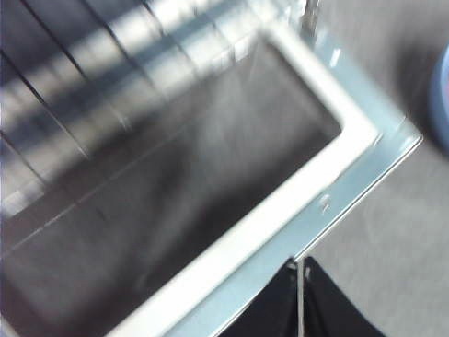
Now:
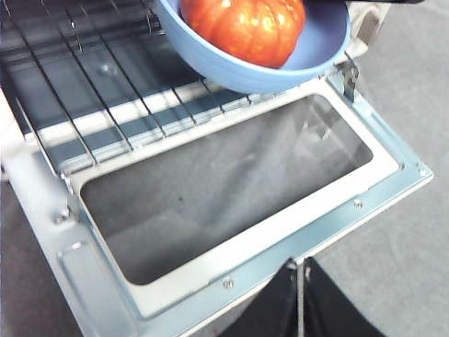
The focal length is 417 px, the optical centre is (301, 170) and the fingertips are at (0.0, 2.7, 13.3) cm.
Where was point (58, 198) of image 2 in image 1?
out of view
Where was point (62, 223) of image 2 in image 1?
out of view
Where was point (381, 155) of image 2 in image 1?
[356, 119]
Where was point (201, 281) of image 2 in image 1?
out of view
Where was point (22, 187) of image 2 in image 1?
out of view
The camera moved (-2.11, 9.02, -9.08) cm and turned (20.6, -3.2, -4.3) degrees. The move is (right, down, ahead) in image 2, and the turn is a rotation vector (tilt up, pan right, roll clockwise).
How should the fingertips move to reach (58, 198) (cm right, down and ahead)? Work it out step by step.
In image 1: out of view, so can't triangulate
Depth by eye ≈ 28.3 cm
Right of the camera = (x − centre x) × depth / focal length = (58 − 301) × 28.3 / 417 = -16.5 cm
Down from the camera = (y − centre y) × depth / focal length = (198 − 170) × 28.3 / 417 = 1.9 cm
From the fingertips = (right, down, depth) − fingertips = (-16.5, 1.9, 28.3) − (0.0, 2.7, 13.3) = (-16.5, -0.8, 15.0) cm
If I closed now, would that point be between the fingertips? no
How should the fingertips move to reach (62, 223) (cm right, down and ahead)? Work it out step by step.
In image 1: out of view, so can't triangulate
Depth by eye ≈ 27.3 cm
Right of the camera = (x − centre x) × depth / focal length = (62 − 301) × 27.3 / 417 = -15.6 cm
Down from the camera = (y − centre y) × depth / focal length = (223 − 170) × 27.3 / 417 = 3.5 cm
From the fingertips = (right, down, depth) − fingertips = (-15.6, 3.5, 27.3) − (0.0, 2.7, 13.3) = (-15.6, 0.8, 14.0) cm
If I closed now, would that point be between the fingertips? no
